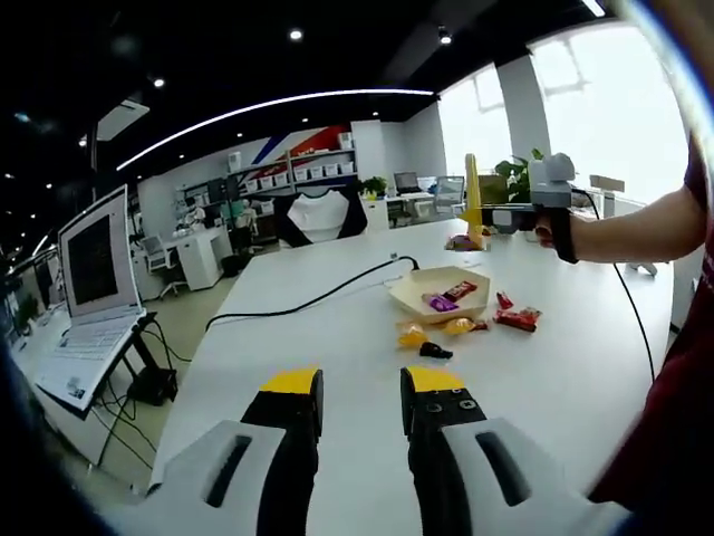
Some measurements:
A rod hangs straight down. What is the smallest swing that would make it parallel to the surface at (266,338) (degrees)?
90
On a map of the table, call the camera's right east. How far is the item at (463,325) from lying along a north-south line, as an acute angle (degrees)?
81
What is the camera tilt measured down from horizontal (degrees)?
20
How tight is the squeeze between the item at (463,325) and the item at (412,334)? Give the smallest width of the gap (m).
0.034
